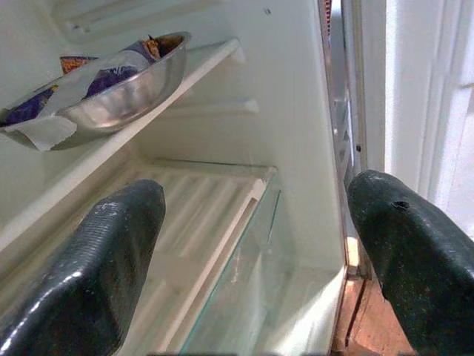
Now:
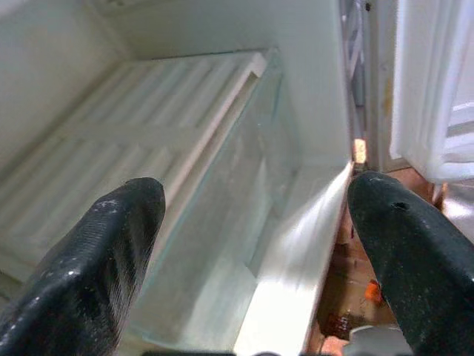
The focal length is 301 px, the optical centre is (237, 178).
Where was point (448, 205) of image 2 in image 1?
hidden
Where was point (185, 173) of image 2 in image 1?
[183, 313]
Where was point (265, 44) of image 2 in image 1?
[266, 162]
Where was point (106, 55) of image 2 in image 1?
[115, 156]
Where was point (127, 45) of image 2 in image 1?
[135, 146]
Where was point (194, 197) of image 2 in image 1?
[190, 337]
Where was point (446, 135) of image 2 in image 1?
hidden
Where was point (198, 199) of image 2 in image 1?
[193, 336]
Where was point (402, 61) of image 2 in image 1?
hidden
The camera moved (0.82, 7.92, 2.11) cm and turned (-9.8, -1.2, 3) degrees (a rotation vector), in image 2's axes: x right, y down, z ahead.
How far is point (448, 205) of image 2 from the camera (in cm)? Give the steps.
In image 1: hidden, so can't triangulate
Estimated depth ≈ 65.4 cm
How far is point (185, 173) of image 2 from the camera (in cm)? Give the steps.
In image 1: (183, 313)
Lens distortion: small
With the camera's turn undone = (183, 313) rotated by (9.8, 1.2, -3) degrees = (198, 257)
Disparity in y = 257 − 173 = 84 px
Pixels from centre = 257 − 178 = 79 px
Depth = (focal length × move down − pixels from centre × move ahead) / disparity = (301 × 7.92 − 79 × 2.11) / 84 = (2383.92 − 166.69) / 84 = 2217.23 / 84 = 26.4 cm
